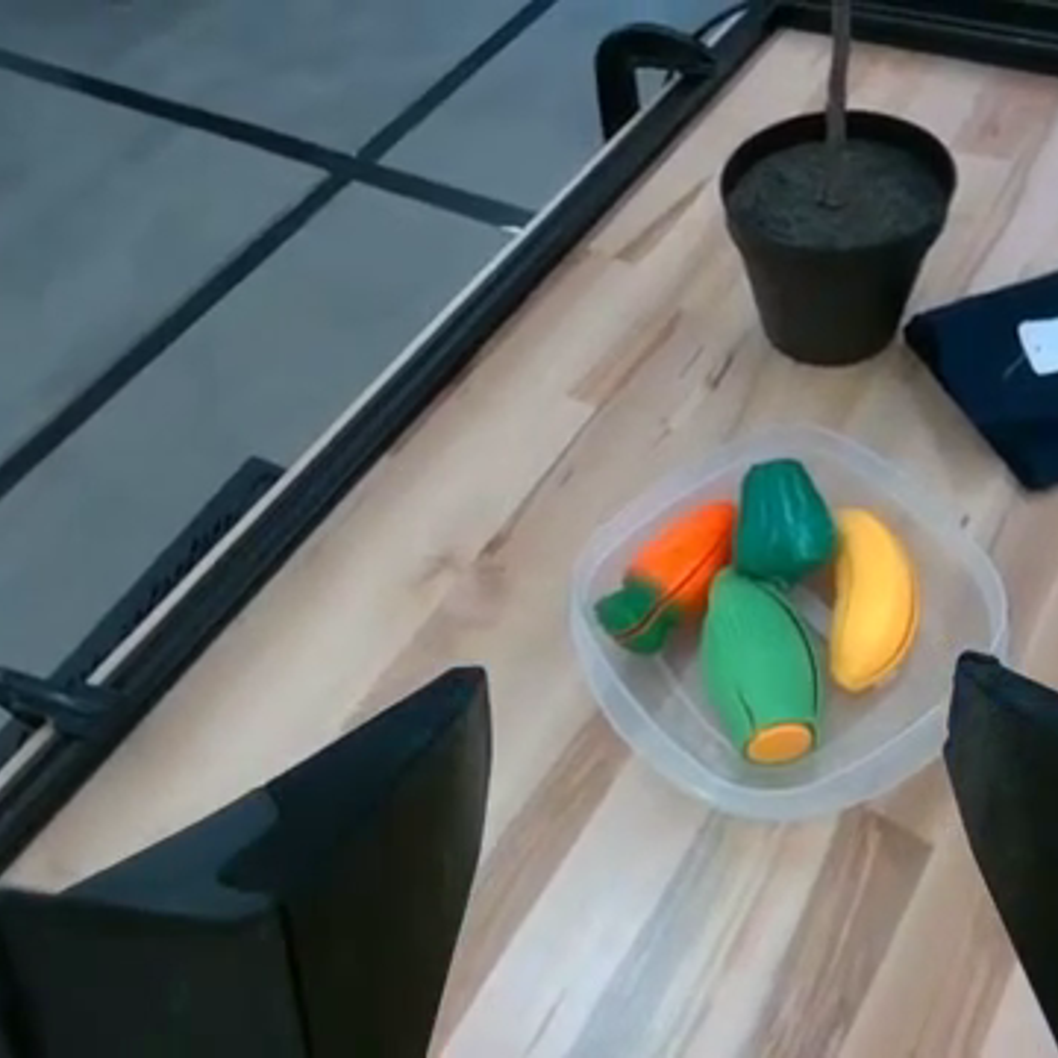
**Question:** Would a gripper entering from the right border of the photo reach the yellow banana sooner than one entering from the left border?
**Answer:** yes

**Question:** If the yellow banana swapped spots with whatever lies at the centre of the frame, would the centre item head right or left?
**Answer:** right

